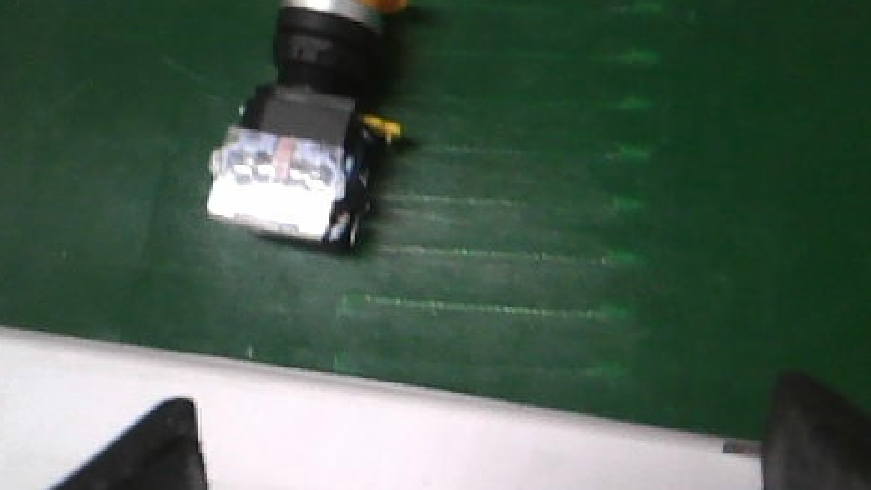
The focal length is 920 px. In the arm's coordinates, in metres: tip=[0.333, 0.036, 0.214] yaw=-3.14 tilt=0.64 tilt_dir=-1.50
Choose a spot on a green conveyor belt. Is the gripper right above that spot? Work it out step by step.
Green conveyor belt: pixel (720, 154)
Spot straight below the gripper: (530, 468)
Gap right in the picture ≈ 0.058 m
Gap up in the picture ≈ 0.084 m
Picture right, in the arm's axes = (cos(yaw), sin(yaw)) = (cos(-3.14), sin(-3.14)) = (-1.000, -0.002)
Picture up, in the arm's axes = (-sin(yaw), cos(yaw)) = (0.002, -1.000)
Move = gap right × picture right + gap up × picture up = 0.058 × (-1.000, -0.002) + 0.084 × (0.002, -1.000) = (-0.058, -0.084) m
Target = tip + move = (0.333, 0.036) + (-0.058, -0.084) = (0.275, -0.048) m
Distance to move = √((-0.058)² + (-0.084)²) = 0.102 m
Lined up (within 0.02 m)? 0.102 ≥ 0.02, so no
